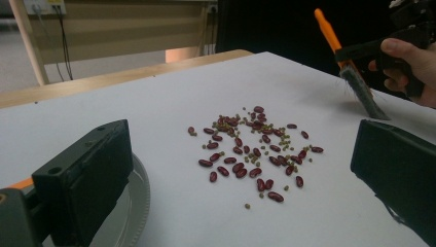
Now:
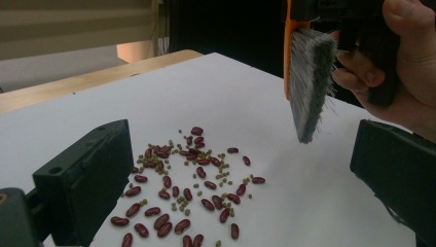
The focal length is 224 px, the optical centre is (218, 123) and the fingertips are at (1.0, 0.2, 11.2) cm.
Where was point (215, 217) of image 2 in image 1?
[281, 170]
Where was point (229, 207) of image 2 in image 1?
[293, 165]
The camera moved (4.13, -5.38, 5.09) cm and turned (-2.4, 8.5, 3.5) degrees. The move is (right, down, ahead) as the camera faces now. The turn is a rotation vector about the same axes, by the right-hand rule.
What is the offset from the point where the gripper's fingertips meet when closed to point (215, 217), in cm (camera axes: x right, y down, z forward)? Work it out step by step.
Same point in image 1: (281, 170)
Lens distortion: small
With the camera's turn undone = (281, 170) rotated by (2.4, -8.5, -3.5) degrees = (248, 156)
Disparity in y = 156 − 217 = -61 px
Pixels from centre = 156 − 123 = 33 px
Depth = (focal length × move down − pixels from centre × move ahead) / disparity = (224 × (-5.38) − 33 × 5.09) / (-61) = (-1205.12 − 167.97) / (-61) = -1373.09 / (-61) = 22.5 cm
Right of the camera = (x − centre x) × depth / focal length = (215 − 218) × 22.5 / 224 = -0.3 cm
Down from the camera = (y − centre y) × depth / focal length = (217 − 123) × 22.5 / 224 = 9.4 cm
Offset = (right, down, depth) − fingertips = (-0.3, 9.4, 22.5) − (1.0, 0.2, 11.2) = (-1.3, 9.2, 11.3) cm
Between the fingers? no
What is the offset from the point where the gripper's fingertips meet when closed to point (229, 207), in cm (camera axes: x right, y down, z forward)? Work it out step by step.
Same point in image 1: (293, 165)
Lens distortion: small
With the camera's turn undone = (293, 165) rotated by (2.4, -8.5, -3.5) degrees = (259, 151)
Disparity in y = 151 − 207 = -56 px
Pixels from centre = 151 − 123 = 28 px
Depth = (focal length × move down − pixels from centre × move ahead) / disparity = (224 × (-5.38) − 28 × 5.09) / (-56) = (-1205.12 − 142.52) / (-56) = -1347.64 / (-56) = 24.1 cm
Right of the camera = (x − centre x) × depth / focal length = (229 − 218) × 24.1 / 224 = 1.2 cm
Down from the camera = (y − centre y) × depth / focal length = (207 − 123) × 24.1 / 224 = 9.0 cm
Offset = (right, down, depth) − fingertips = (1.2, 9.0, 24.1) − (1.0, 0.2, 11.2) = (0.2, 8.8, 12.9) cm
Between the fingers? no
